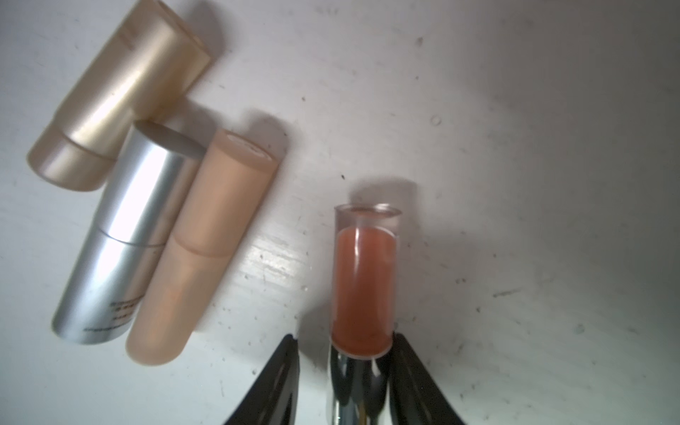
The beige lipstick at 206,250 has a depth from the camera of 8cm.
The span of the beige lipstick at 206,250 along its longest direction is 8cm.
